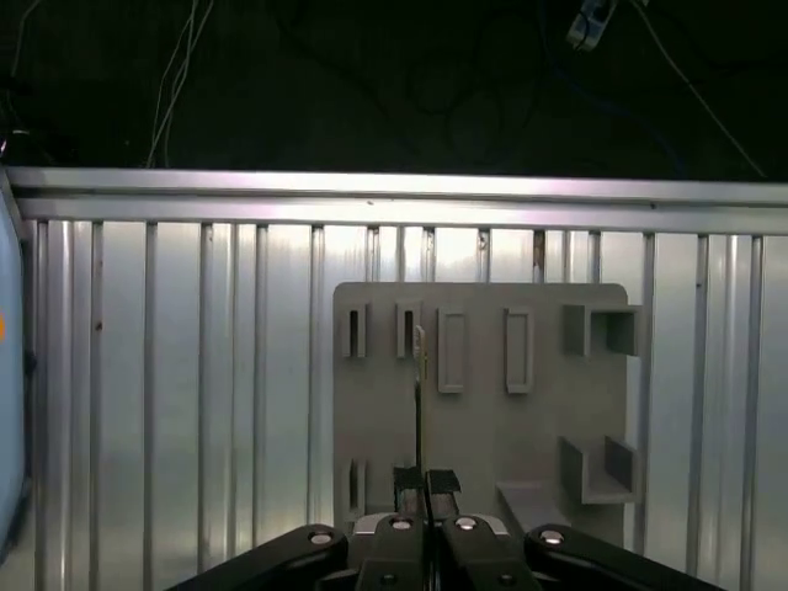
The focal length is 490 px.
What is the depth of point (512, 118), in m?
1.155
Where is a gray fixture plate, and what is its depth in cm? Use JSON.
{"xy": [510, 388], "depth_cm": 33.3}
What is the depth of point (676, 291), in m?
0.351
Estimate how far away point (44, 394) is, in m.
0.350
